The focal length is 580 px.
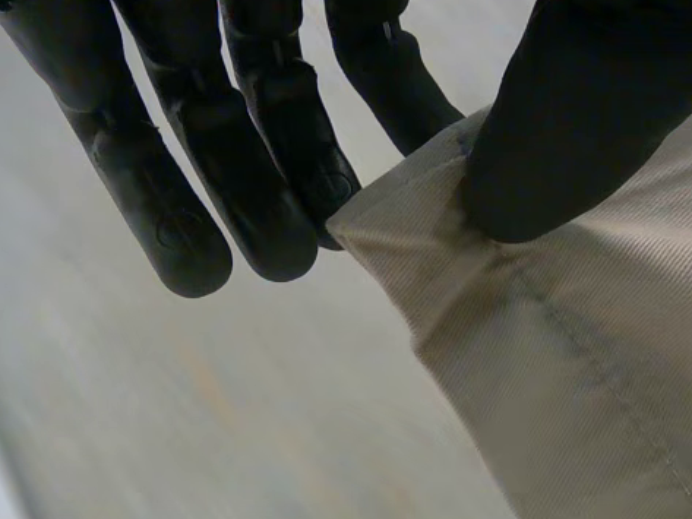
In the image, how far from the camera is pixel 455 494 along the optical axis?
52.0cm

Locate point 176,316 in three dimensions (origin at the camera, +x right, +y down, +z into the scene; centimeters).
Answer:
(-17.8, 6.0, 59.7)

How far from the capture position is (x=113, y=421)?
573mm

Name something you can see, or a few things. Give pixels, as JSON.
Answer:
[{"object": "shorts", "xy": [632, 414]}]

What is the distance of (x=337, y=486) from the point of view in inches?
20.97

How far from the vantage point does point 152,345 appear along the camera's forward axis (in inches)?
23.30

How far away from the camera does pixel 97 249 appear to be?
628 millimetres

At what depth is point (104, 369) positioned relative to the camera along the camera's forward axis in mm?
590

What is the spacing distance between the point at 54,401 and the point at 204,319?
0.582 feet

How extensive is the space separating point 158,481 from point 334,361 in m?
0.209

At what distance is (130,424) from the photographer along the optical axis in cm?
57.0

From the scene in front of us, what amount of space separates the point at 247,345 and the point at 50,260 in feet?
0.810

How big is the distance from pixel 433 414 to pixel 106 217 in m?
0.413

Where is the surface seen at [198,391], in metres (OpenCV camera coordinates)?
(-0.149, 0.133, 0.573)

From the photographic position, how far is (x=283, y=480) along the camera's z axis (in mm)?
539
